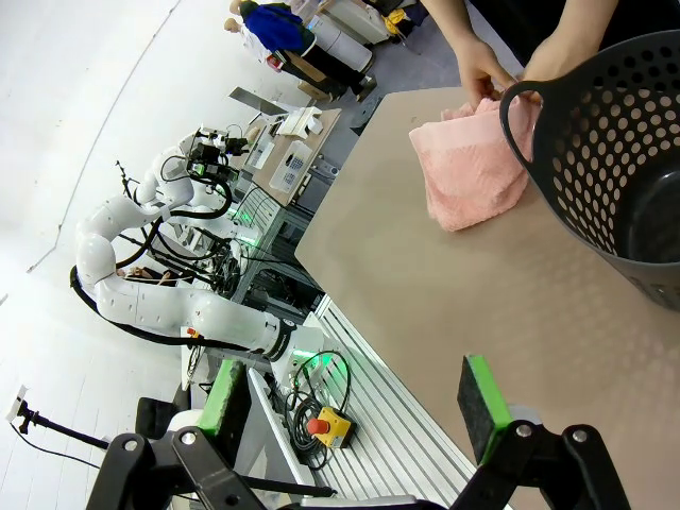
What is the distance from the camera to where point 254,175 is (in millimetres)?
2231

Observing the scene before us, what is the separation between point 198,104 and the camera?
3.843m

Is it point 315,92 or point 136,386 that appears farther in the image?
point 315,92

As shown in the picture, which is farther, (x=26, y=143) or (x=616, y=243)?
(x=26, y=143)

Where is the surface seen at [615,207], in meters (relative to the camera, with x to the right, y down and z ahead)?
(0.325, -0.063, 0.370)

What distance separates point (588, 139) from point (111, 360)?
4.135 m

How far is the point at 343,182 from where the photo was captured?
44.25 inches

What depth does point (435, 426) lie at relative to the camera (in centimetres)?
68.1

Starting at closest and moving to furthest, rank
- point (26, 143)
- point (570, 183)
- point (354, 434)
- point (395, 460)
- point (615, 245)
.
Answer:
point (570, 183) → point (615, 245) → point (395, 460) → point (354, 434) → point (26, 143)

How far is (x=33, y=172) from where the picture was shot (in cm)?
332.4

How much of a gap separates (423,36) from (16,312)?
4898 millimetres

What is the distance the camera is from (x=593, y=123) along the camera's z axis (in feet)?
1.070

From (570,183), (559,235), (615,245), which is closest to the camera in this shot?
(570,183)

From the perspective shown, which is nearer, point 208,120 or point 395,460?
point 395,460

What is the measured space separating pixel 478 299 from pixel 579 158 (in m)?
0.280

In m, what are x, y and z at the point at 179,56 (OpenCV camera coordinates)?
(-1.783, -2.242, 3.535)

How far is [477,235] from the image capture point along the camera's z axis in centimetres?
61.4

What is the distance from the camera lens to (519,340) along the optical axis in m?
0.472

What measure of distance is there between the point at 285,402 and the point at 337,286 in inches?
18.42

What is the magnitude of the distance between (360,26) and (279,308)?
3049 millimetres

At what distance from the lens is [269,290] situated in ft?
8.471

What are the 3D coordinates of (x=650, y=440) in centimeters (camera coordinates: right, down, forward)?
(32.2, 18.6, 27.2)

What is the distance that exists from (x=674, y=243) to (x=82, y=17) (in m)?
4.917
